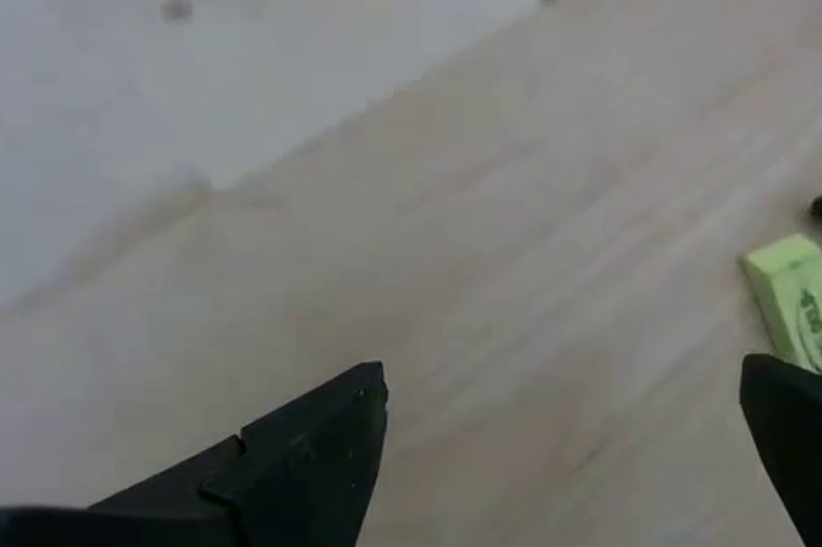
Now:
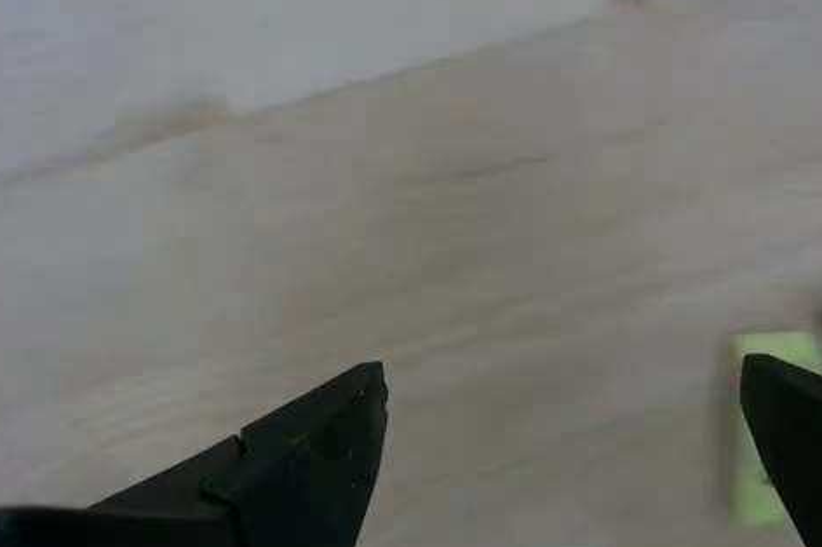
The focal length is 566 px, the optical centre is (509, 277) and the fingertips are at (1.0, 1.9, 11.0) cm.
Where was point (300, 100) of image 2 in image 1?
[278, 159]
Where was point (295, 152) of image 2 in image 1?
[288, 209]
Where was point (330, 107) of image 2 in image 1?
[308, 158]
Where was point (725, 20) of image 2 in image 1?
out of view
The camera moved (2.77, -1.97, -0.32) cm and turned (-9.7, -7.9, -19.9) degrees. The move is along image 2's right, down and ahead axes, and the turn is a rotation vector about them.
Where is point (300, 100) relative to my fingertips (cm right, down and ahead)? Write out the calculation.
Same point in image 1: (278, 159)
Lens distortion: small
Corrected for the turn = (278, 159) rotated by (9.7, 7.9, 19.9) degrees = (423, 2)
Disparity in x = 423 - 300 = 123 px
Pixels from centre = 423 - 509 = -86 px
Depth = (focal length · move right - pixels from centre · move ahead) / disparity = (566 · 2.77 - (-86) · (-0.32)) / 123 = (1567.82 - 27.52) / 123 = 1540.3 / 123 = 12.5 cm
Right of the camera = (x - centre x) · depth / focal length = (300 - 509) · 12.5 / 566 = -4.6 cm
Down from the camera = (y - centre y) · depth / focal length = (100 - 277) · 12.5 / 566 = -3.9 cm
Offset = (right, down, depth) - fingertips = (-4.6, -3.9, 12.5) - (1.0, 1.9, 11.0) = (-5.6, -5.8, 1.5) cm
Between the fingers? no
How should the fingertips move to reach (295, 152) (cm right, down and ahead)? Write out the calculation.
Same point in image 1: (288, 209)
Lens distortion: small
Corrected for the turn = (288, 209) rotated by (9.7, 7.9, 19.9) degrees = (417, 56)
Disparity in x = 417 - 295 = 122 px
Pixels from centre = 417 - 509 = -92 px
Depth = (focal length · move right - pixels from centre · move ahead) / disparity = (566 · 2.77 - (-92) · (-0.32)) / 122 = (1567.82 - 29.44) / 122 = 1538.38 / 122 = 12.6 cm
Right of the camera = (x - centre x) · depth / focal length = (295 - 509) · 12.6 / 566 = -4.8 cm
Down from the camera = (y - centre y) · depth / focal length = (152 - 277) · 12.6 / 566 = -2.8 cm
Offset = (right, down, depth) - fingertips = (-4.8, -2.8, 12.6) - (1.0, 1.9, 11.0) = (-5.8, -4.7, 1.6) cm
Between the fingers? no
